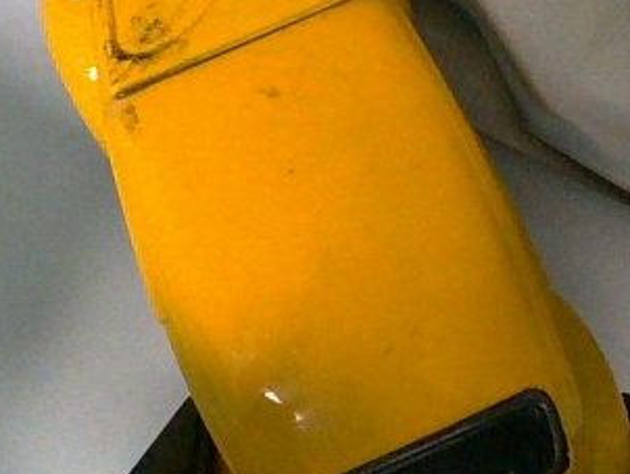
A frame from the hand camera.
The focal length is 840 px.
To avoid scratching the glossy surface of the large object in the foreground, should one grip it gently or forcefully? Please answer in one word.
Gently

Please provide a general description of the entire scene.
A glossy yellow-orange object resembling a toy car fills most of the view, with a dark panel near the bottom and some dark scuffs near the top. It is set against a pale greyish-white surface. A pale, smooth object with a curved edge is partly visible in the upper right corner.

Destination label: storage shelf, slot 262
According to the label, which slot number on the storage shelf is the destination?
The destination is slot 262.

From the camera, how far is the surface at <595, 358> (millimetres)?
80 millimeters

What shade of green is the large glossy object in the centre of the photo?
The large glossy object is not green; it is a yellow-orange colour.

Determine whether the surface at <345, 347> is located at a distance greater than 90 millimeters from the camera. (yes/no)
No

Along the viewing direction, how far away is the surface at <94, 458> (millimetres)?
139 millimeters

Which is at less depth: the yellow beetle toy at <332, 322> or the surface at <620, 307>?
The yellow beetle toy at <332, 322>

